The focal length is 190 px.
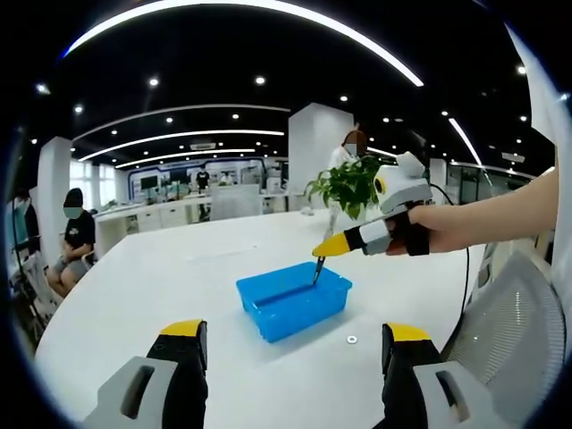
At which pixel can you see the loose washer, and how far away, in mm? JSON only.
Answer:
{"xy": [351, 340], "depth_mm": 239}

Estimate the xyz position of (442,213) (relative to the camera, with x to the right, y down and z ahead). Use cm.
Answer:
(17.7, -2.4, 17.7)

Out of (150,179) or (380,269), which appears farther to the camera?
(150,179)

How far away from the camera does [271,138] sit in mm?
4629

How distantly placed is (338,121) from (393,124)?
161.2 cm

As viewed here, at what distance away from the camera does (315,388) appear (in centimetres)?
16.4

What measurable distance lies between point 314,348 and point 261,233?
2.012 ft

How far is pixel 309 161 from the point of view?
3175 millimetres

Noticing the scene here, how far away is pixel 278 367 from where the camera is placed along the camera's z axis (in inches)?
7.70

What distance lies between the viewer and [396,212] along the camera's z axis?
20.6cm

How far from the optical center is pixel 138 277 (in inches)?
14.97

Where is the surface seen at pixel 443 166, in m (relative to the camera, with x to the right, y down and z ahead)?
(4.424, -1.994, 4.116)

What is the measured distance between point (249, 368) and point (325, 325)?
0.453 ft

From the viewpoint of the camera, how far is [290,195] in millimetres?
3209

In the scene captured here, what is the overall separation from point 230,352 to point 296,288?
0.190 m

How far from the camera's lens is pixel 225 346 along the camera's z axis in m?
0.224

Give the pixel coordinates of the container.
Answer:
(290, 304)

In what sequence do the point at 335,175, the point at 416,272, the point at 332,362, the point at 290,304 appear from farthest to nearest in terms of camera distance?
the point at 335,175, the point at 416,272, the point at 290,304, the point at 332,362

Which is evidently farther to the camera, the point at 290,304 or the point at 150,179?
the point at 150,179
